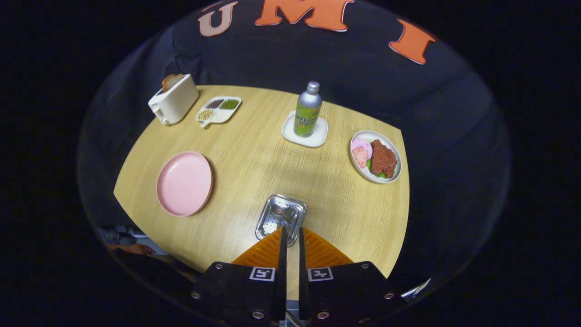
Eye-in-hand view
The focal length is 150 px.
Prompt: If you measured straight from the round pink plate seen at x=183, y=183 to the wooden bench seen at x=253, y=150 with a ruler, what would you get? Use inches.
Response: Approx. 9.4 inches.

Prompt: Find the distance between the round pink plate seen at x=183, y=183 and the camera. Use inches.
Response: Approx. 13.3 inches.

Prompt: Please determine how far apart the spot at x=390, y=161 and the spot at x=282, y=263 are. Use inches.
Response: Approx. 17.3 inches.

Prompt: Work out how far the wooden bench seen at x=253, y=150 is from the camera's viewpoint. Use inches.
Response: Approx. 16.2 inches.

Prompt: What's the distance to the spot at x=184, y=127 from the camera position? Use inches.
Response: Approx. 17.1 inches.

